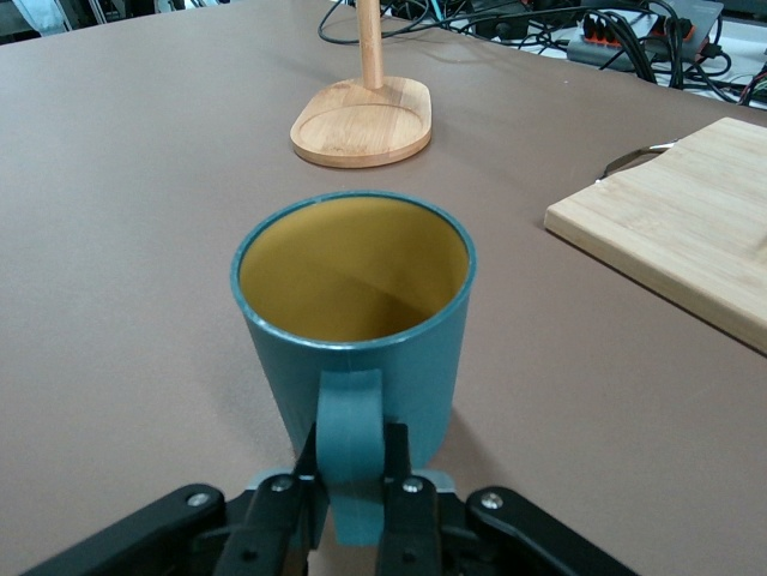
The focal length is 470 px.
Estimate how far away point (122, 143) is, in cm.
48.0
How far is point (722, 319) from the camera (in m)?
0.248
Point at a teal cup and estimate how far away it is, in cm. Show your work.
Location: (352, 281)
Opposite edges: (324, 196), (427, 460)
Apparent size = √((427 - 324)² + (460 - 196)²) = 283 px
Real size ≈ 11.6 cm
Depth = focal length × real size / apparent size = 470 × 11.6 / 283 = 19.3 cm
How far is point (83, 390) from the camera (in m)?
0.243
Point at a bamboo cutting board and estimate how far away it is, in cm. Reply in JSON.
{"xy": [677, 221], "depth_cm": 29.9}
